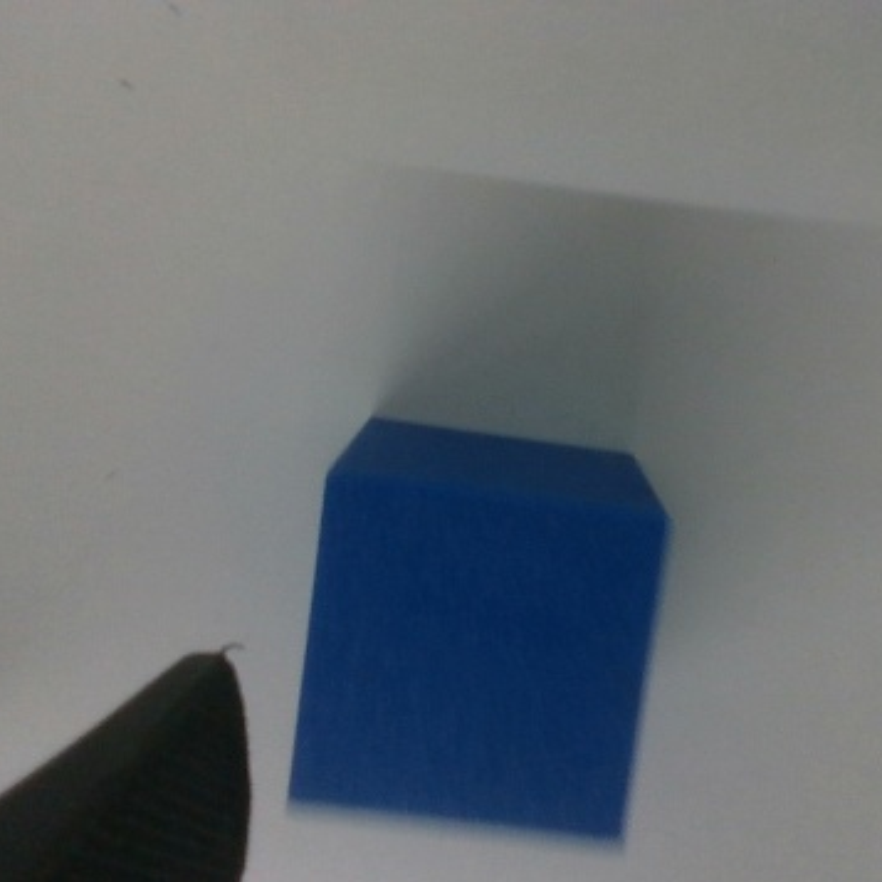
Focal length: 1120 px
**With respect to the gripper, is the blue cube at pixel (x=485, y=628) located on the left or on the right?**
left

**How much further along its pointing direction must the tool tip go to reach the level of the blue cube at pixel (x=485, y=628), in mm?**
46

